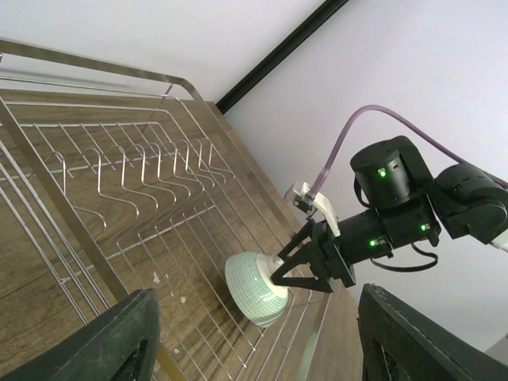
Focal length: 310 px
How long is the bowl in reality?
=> Around 10.2 centimetres, longest side.
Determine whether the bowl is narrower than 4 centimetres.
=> nope
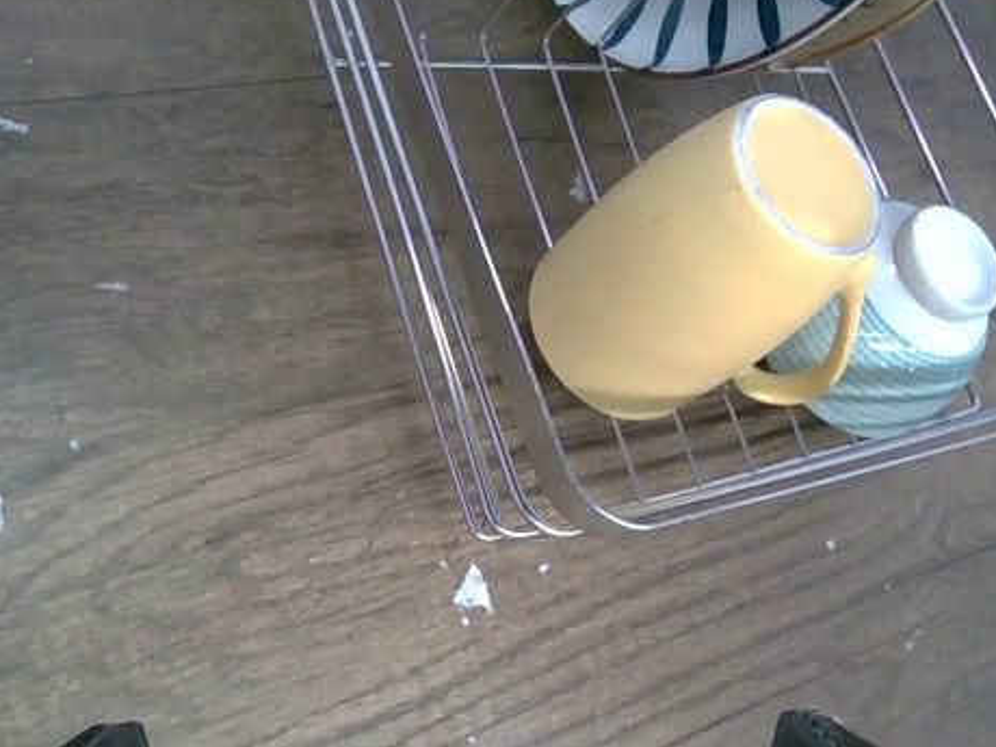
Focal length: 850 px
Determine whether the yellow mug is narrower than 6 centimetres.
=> nope
